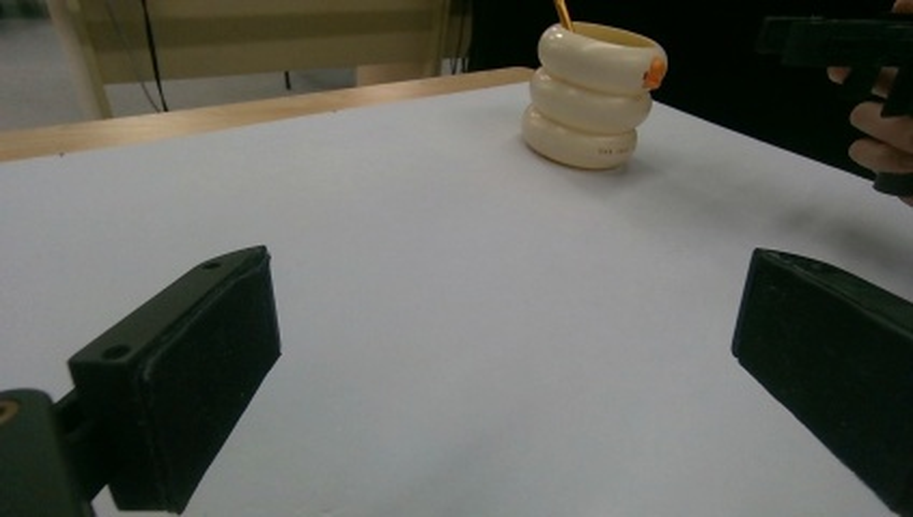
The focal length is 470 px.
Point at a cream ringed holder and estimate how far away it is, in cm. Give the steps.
Position in the image: (593, 95)
Opposite edges: (535, 72), (645, 116)
Size in pixels = √((645 − 535)² + (116 − 72)²) = 118 px
Actual size ≈ 9.5 cm
Distance = focal length × actual size ÷ size in pixels = 470 × 9.5 ÷ 118 = 37.8 cm
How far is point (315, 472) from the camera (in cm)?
16.4
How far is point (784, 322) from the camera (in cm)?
8.3
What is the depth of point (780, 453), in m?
0.199
